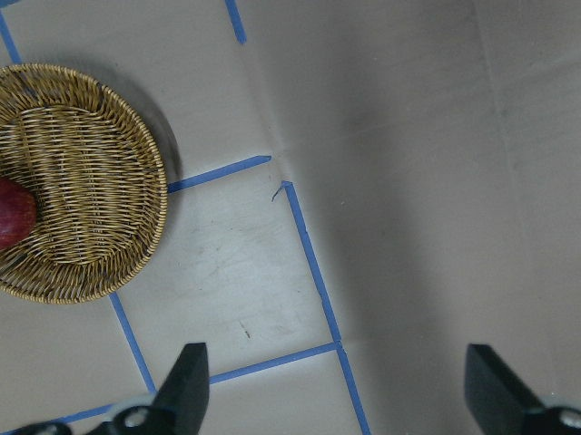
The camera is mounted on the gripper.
Query: I'd like the distance from the camera to pixel (468, 196). In cm, please. Answer in a sentence.
Result: It's 47.0 centimeters away.
Query: What's the range from the camera to pixel (367, 101) in cm? Tell me briefly.
Result: Somewhere near 45.1 centimeters.
Query: How far back from the lens is pixel (428, 260) in cm? Tell me briefly.
Result: 48.6 centimeters, roughly.
Query: What's the camera depth reading for pixel (353, 348) in cm? Tell me briefly.
Result: Around 50.9 centimeters.
Query: I'd like the distance from the camera to pixel (356, 304). In cm, please. Tell me briefly.
Result: 49.8 centimeters, roughly.
Query: Distance, pixel (468, 196) to pixel (426, 384) in cm? Answer in a sentence.
Result: That's roughly 23.5 centimeters.
Query: distance from camera to pixel (22, 356) in cm? Tell me briefly.
Result: About 52.0 centimeters.
Query: Give an estimate of the distance between pixel (428, 260) and pixel (356, 304). In cm, please. Answer in a sentence.
Result: My estimate is 9.7 centimeters.
